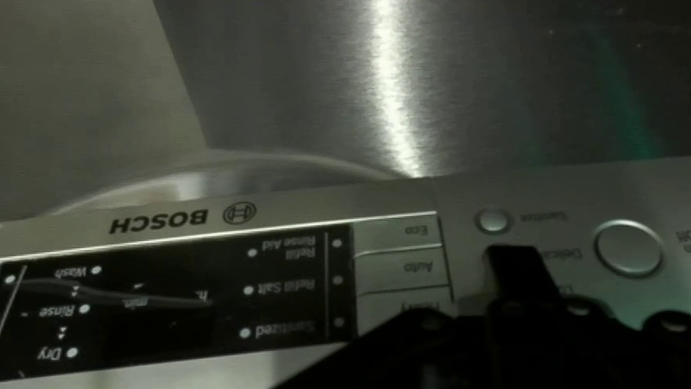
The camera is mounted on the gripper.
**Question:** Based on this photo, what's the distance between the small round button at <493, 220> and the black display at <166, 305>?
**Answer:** ~110mm.

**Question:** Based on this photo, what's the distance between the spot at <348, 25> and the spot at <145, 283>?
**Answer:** ~225mm.

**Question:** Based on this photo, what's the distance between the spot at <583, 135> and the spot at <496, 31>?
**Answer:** ~111mm.

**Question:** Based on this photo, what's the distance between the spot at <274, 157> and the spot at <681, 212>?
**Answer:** ~167mm.

